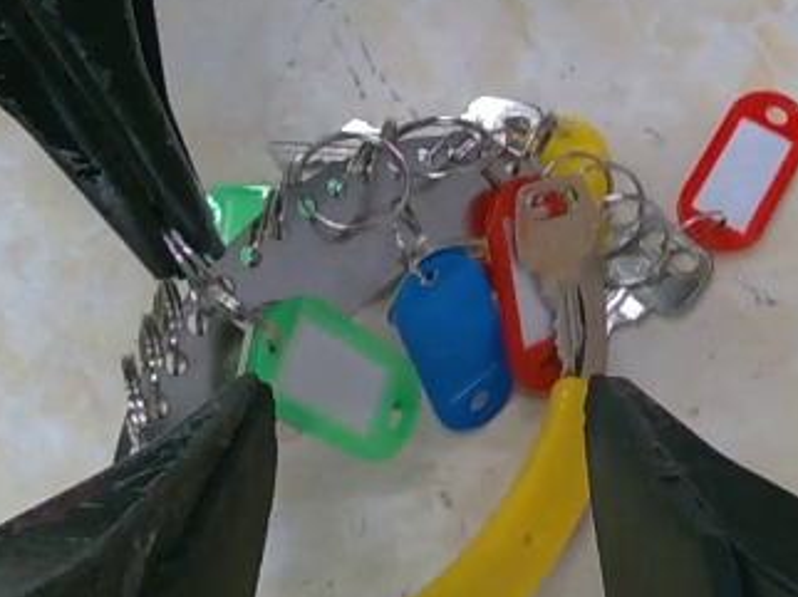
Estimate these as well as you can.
If y counts upward from the bottom of the image, does min(y of the red tag located at 744,172, y of the green tag located at 348,390) equal the y of the red tag located at 744,172? no
To move the green tag located at 348,390 onto the spot of the red tag located at 744,172 by the shortest path, which way does it go in the image, left or right? right
Seen from the camera, does reaching the red tag located at 744,172 from its right put the hand between the green tag located at 348,390 and the red tag located at 744,172? no
